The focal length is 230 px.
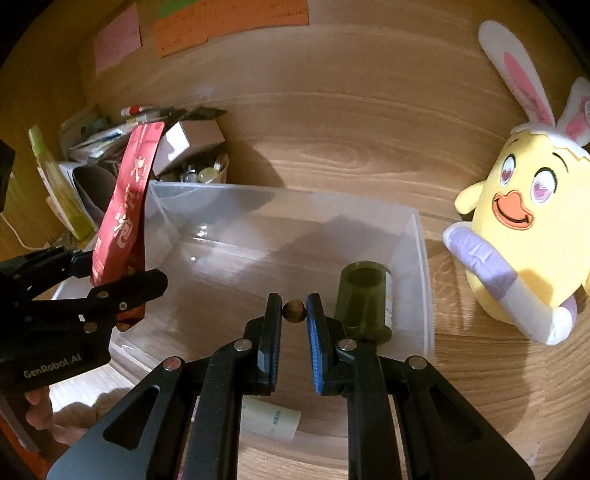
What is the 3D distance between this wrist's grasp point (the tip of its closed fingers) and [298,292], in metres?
0.06

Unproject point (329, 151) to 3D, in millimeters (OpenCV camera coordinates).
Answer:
(44, -106, 241)

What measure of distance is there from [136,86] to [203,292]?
32.9 cm

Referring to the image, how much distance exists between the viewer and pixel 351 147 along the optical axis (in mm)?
228

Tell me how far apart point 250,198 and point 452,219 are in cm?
24.7

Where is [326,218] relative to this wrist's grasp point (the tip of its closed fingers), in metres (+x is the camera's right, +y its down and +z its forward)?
(0.026, -0.057, 0.046)

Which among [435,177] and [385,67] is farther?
[435,177]

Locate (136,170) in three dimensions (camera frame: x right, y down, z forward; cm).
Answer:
(-9.2, -4.4, 10.8)

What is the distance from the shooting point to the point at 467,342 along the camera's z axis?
140 millimetres

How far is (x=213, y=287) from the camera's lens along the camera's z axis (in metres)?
0.20

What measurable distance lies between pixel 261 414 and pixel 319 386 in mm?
77

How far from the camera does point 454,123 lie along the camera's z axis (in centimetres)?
16.2

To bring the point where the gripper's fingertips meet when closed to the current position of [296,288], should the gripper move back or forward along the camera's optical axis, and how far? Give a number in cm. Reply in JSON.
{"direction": "forward", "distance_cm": 6.7}

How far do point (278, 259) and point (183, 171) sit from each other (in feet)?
0.51

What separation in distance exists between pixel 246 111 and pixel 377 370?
0.27 metres

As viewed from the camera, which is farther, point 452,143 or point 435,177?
point 435,177

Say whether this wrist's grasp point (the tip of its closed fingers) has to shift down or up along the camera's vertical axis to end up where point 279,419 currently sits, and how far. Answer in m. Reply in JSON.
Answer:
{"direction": "down", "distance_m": 0.071}

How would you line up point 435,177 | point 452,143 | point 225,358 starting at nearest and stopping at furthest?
point 225,358 < point 452,143 < point 435,177

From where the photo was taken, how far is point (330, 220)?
6.89 inches

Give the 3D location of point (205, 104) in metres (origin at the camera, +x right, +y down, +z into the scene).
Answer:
(-0.108, -0.178, 0.235)

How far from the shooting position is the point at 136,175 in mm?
107

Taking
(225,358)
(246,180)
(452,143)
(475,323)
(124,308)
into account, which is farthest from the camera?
(246,180)

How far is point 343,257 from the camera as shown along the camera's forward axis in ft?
0.66

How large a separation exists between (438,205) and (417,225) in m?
0.14

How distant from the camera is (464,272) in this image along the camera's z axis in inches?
7.44

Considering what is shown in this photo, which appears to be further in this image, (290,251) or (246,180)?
(246,180)

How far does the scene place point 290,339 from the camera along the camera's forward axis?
0.17m
